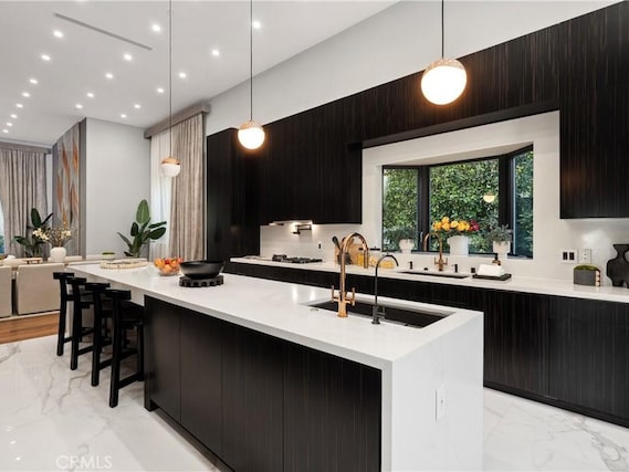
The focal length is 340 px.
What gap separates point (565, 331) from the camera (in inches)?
95.9

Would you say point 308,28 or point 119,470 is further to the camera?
point 308,28

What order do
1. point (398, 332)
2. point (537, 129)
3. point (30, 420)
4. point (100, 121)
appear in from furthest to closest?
point (100, 121) → point (537, 129) → point (30, 420) → point (398, 332)

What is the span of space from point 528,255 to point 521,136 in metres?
1.07

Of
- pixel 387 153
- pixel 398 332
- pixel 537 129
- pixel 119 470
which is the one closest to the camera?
pixel 398 332

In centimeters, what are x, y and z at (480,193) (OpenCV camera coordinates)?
(173, -44, 362)

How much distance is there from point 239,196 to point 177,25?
2.32 meters

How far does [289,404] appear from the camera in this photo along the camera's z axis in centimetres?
149

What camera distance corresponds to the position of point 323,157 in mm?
4347

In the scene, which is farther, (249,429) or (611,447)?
(611,447)

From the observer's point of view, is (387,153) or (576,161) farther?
(387,153)

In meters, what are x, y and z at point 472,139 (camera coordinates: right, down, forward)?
(1.54, -0.94, 3.38)

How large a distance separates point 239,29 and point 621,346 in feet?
15.8

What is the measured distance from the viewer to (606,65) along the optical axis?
2.42 metres

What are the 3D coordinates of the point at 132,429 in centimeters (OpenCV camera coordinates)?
(-122, 129, 227)

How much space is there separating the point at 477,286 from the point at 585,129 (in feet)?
4.53

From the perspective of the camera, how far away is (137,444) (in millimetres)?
2096

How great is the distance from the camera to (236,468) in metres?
1.76

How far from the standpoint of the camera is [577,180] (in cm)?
258

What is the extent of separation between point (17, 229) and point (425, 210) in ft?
35.4

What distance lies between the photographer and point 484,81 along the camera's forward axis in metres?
2.96

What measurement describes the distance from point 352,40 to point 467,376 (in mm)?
4122

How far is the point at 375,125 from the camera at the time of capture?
3751 mm
